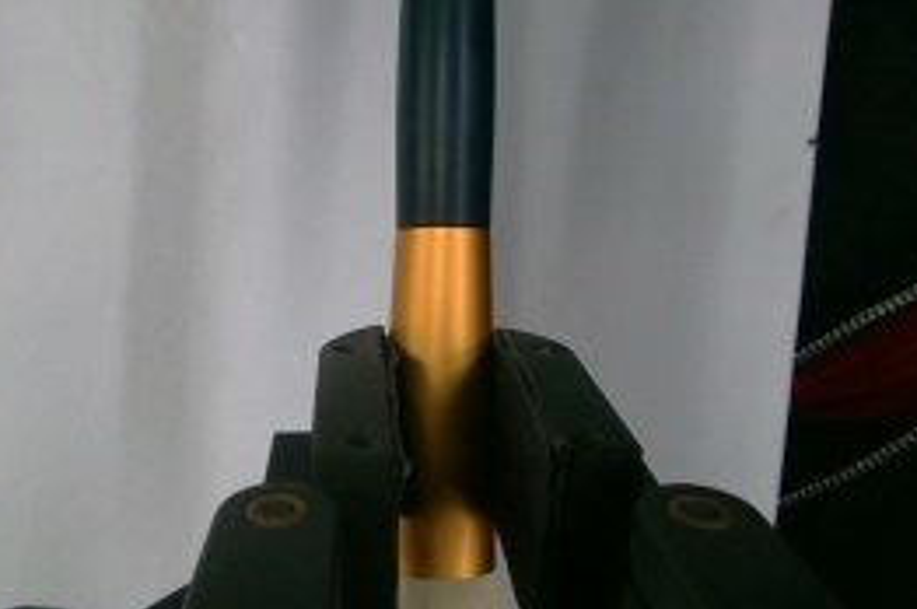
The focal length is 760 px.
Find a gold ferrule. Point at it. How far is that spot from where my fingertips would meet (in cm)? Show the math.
Where the fingertips would meet: at (432, 402), depth ~ 11.2 cm
Gold ferrule: at (442, 281), depth ~ 8.4 cm
Forward = object depth - fingertip depth = 8.4 - 11.2 = -2.8 cm
Right of the fingertips ~ -0.1 cm
Down from the fingertips ~ -1.4 cm
Distance = sqrt(forward**2 + right**2 + down**2) = sqrt((-2.8)**2 + (-0.1)**2 + (-1.4)**2) = 3.1 cm
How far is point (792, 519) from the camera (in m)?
0.224
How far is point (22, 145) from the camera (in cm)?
18.7
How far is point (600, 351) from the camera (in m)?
0.200
